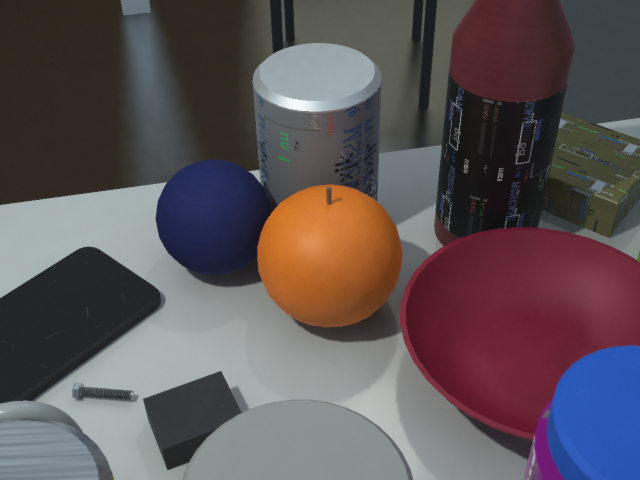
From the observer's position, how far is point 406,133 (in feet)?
6.951

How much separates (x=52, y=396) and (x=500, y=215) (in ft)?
0.884

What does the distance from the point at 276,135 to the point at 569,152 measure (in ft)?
0.677

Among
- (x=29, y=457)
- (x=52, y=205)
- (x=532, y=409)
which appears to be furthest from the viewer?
(x=52, y=205)

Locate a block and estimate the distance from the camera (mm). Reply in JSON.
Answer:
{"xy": [189, 416], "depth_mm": 406}

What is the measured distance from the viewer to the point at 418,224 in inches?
21.26

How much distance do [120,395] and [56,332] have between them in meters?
0.060

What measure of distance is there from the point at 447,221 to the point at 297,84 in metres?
0.127

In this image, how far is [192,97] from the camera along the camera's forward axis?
2.268 m

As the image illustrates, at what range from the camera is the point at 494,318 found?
1.542 ft

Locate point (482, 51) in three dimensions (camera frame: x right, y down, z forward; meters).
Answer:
(0.084, -0.097, 0.427)

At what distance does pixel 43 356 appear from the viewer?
448 millimetres

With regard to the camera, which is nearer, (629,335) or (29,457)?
(29,457)

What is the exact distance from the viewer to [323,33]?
8.326 ft

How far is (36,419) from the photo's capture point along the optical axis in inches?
11.60

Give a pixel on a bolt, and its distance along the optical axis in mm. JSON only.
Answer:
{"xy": [100, 392], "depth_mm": 433}

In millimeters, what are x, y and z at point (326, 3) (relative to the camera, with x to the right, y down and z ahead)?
(21, -768, 2695)

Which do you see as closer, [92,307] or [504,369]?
[504,369]

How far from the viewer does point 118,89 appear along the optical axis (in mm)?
2306
